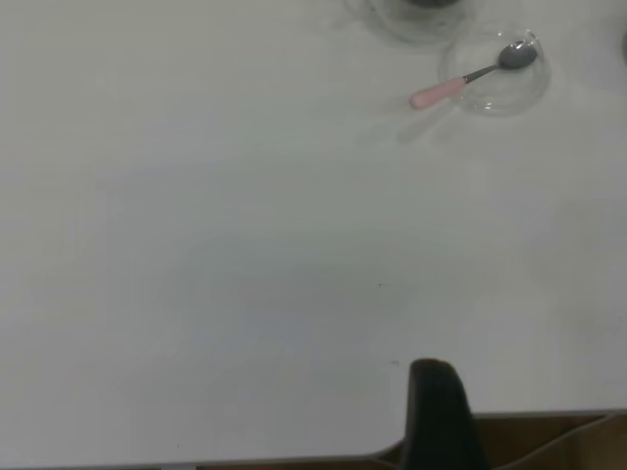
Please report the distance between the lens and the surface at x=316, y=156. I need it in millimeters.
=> 544 millimeters
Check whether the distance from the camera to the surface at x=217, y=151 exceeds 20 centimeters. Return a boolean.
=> true
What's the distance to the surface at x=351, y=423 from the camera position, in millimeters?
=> 453 millimeters
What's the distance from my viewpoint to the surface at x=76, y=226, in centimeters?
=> 51.9 centimeters
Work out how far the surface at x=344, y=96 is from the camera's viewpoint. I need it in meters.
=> 0.570 meters
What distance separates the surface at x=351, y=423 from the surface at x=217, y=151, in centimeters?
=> 23.8 centimeters
